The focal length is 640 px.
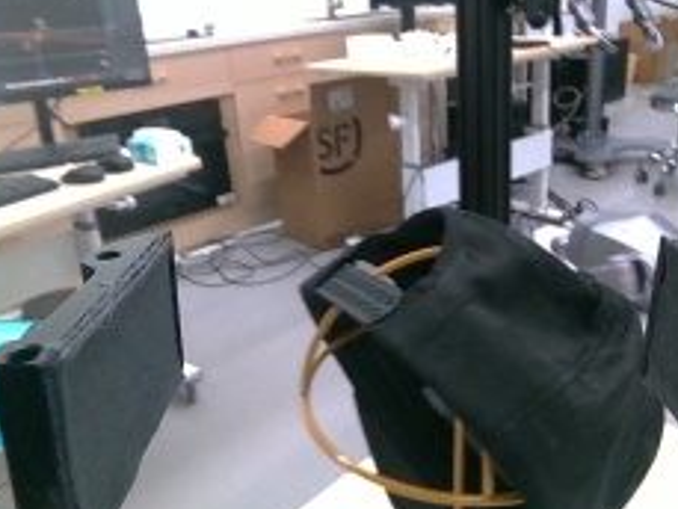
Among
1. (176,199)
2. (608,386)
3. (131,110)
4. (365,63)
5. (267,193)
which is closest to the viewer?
(608,386)

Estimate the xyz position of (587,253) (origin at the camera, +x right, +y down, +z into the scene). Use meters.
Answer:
(0.733, -0.005, 1.878)

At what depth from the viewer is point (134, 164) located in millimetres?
1510

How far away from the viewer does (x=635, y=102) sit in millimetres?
4581

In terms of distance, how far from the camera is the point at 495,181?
1.285m

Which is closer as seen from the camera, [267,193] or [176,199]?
[176,199]

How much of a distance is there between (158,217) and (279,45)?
35.14 inches

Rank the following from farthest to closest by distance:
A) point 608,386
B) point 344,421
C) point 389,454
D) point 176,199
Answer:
point 176,199 → point 344,421 → point 389,454 → point 608,386

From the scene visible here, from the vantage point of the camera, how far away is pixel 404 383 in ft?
1.223

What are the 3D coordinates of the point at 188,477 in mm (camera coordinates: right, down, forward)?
(-340, 504, 1461)

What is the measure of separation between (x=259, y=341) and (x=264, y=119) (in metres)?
1.009

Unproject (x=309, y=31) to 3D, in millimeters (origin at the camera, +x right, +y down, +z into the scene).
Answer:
(-129, -980, 2786)

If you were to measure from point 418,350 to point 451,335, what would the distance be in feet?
0.044

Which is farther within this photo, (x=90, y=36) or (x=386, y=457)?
(x=90, y=36)

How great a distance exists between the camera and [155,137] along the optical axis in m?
1.510

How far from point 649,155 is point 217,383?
2.540 m

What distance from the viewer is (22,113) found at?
7.140 feet

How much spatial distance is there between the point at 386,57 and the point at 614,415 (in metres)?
2.144

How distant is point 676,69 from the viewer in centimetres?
511.4

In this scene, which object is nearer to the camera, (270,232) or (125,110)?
(125,110)

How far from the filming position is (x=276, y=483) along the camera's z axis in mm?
1419

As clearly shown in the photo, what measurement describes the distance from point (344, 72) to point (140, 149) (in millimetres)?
910

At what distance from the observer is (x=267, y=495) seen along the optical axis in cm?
139.1
